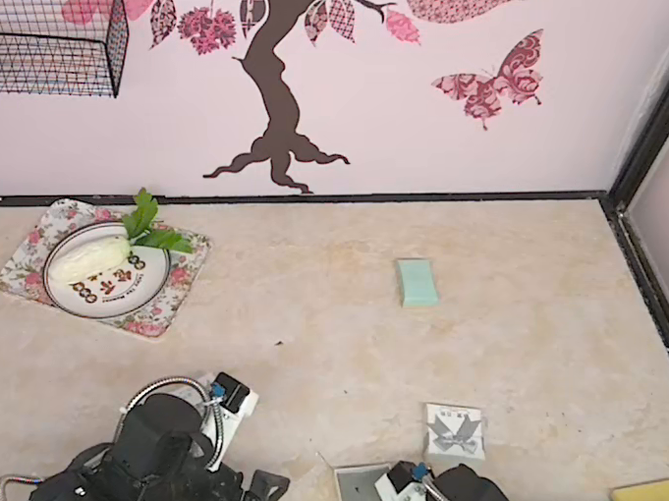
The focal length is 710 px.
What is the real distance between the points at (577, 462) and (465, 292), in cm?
29.7
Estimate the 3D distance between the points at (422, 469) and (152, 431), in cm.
34.0
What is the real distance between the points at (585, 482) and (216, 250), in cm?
62.3
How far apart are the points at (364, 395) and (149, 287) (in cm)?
36.3
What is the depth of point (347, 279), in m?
1.132
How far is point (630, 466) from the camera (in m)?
0.935
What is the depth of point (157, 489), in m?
0.663
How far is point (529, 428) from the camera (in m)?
0.963
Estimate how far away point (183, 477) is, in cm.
69.4
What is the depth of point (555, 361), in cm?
102.8
